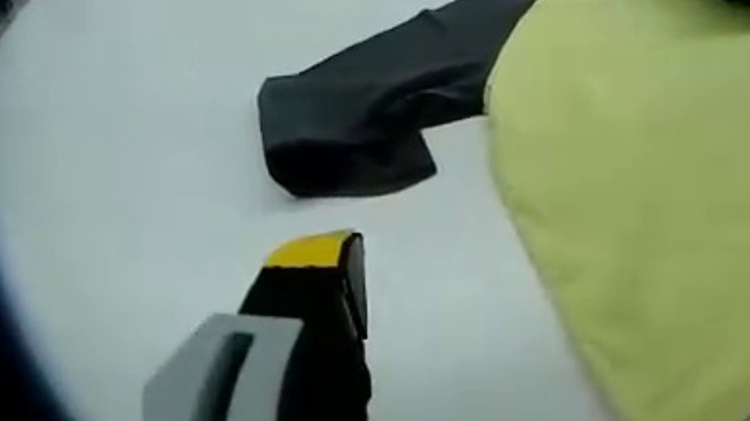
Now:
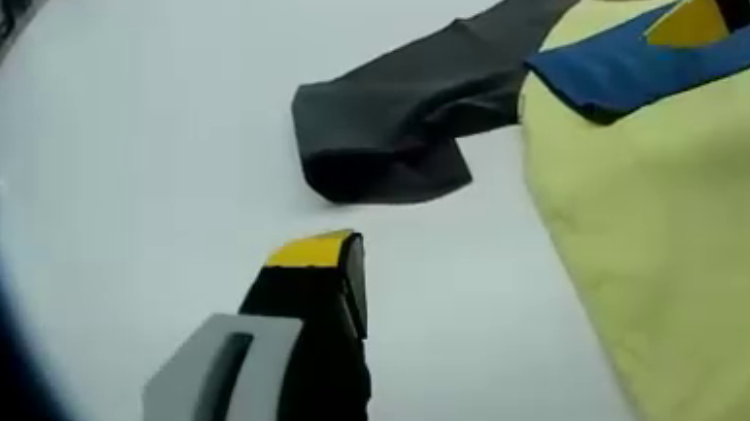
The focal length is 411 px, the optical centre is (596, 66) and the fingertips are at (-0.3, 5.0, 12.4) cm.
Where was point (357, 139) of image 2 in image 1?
[321, 131]
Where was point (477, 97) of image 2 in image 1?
[442, 88]
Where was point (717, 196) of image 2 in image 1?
[690, 190]
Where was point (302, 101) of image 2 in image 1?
[268, 95]
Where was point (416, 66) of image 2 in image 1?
[383, 57]
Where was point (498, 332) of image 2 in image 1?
[465, 329]
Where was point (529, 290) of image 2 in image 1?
[498, 286]
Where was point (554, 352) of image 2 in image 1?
[526, 350]
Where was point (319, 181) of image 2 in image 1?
[282, 174]
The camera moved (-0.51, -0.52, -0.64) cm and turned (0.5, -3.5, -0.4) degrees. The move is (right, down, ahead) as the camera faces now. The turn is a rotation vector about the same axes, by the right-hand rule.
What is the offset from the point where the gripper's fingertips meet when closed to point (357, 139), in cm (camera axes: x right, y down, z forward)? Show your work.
Match in image 1: (321, 131)
Lens distortion: too large to triangulate
Depth by eye ≈ 21.9 cm
Right of the camera ≈ -14.8 cm
Down from the camera ≈ 4.5 cm
Offset = (right, down, depth) - fingertips = (-14.8, 4.5, 21.9) - (-0.3, 5.0, 12.4) = (-14.5, -0.5, 9.5) cm
Would the fingertips close on that exact spot? no
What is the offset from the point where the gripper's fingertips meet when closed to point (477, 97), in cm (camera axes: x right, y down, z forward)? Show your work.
Match in image 1: (442, 88)
Lens distortion: small
Without the rotation = (442, 88) rotated by (-0.5, 3.5, 0.4) degrees = (470, 90)
Disparity in x = 470 - 477 = -7 px, too small to triangulate
Depth by eye ≈ 28.5 cm
Right of the camera ≈ -8.6 cm
Down from the camera ≈ 2.3 cm
Offset = (right, down, depth) - fingertips = (-8.6, 2.3, 28.5) - (-0.3, 5.0, 12.4) = (-8.3, -2.7, 16.1) cm
Would the fingertips close on that exact spot? no
